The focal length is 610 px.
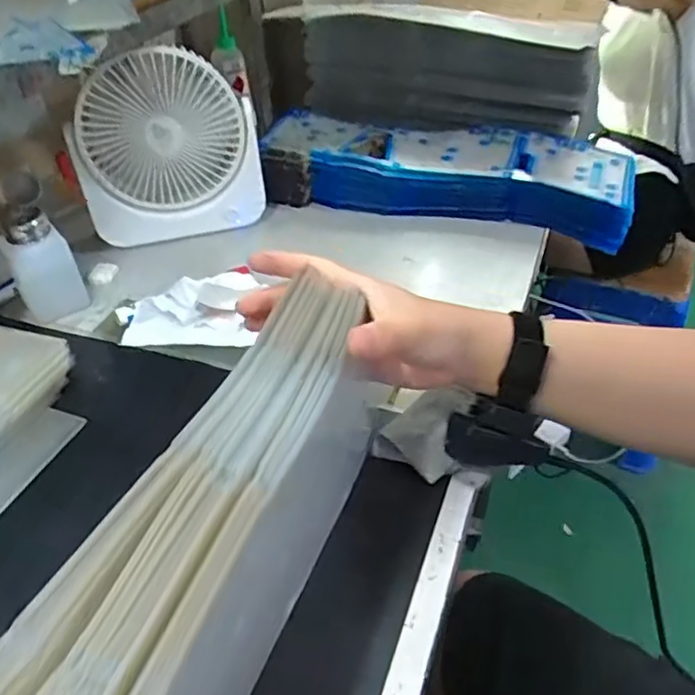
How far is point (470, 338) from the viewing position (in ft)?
1.321

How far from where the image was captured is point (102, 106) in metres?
0.609

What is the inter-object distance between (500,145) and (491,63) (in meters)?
0.097

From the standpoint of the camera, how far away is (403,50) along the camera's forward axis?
30.80 inches

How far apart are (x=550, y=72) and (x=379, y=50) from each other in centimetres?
21.9

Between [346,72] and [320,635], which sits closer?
[320,635]

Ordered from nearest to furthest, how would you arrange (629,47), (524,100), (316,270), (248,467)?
(248,467), (316,270), (524,100), (629,47)

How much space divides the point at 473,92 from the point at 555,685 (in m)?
0.678

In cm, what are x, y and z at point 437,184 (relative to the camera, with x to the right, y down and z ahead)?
(10.8, -19.7, 73.5)

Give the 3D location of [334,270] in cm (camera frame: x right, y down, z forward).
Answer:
(-0.9, -5.2, 41.5)

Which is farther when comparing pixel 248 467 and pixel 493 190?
pixel 493 190

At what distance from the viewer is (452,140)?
77.8 centimetres

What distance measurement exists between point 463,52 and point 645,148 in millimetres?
681

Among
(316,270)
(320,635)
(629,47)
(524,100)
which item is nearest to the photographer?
(320,635)

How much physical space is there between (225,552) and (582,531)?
1.237 meters

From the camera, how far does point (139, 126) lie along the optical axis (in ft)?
2.075

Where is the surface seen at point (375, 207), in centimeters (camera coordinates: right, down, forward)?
(3.5, -17.4, 75.8)

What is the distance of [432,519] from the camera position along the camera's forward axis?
1.369 feet

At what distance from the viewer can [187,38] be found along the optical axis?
109.1 cm

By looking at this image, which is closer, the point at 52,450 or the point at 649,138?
the point at 52,450

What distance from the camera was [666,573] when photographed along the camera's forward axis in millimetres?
1269

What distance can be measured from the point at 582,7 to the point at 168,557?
1824 mm

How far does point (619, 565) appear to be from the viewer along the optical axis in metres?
1.303
